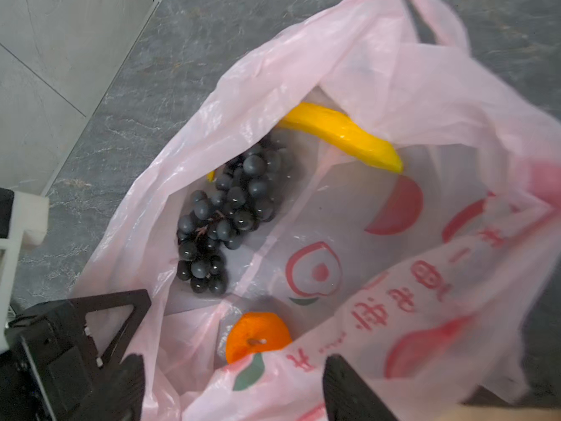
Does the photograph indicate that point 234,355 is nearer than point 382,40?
No

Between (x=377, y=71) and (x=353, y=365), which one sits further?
(x=377, y=71)

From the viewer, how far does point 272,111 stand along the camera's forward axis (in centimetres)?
19.6

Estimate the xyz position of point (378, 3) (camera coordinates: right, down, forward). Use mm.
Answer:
(55, -114, 175)

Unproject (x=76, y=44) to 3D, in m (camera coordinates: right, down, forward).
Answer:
(-0.334, -0.255, 0.409)

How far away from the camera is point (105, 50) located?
0.46 meters

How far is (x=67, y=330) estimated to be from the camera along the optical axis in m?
0.15

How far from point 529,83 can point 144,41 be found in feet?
1.56

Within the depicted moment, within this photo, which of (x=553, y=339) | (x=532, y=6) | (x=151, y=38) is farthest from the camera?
(x=151, y=38)

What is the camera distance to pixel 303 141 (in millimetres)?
312

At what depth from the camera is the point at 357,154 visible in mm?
266

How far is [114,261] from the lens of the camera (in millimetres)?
207

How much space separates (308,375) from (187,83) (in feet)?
1.16

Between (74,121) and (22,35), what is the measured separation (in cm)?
13.2

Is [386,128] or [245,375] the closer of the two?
[245,375]

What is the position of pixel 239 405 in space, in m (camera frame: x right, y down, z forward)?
(-0.028, 0.118, 0.182)

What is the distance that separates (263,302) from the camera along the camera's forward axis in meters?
0.27

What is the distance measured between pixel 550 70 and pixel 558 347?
219 mm

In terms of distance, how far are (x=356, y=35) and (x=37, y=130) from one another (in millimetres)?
481

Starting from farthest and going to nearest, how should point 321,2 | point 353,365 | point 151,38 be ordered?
point 151,38
point 321,2
point 353,365

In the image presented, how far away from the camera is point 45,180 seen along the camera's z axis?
424 millimetres

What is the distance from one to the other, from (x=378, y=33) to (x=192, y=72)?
0.906 ft

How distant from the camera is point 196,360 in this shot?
10.11 inches
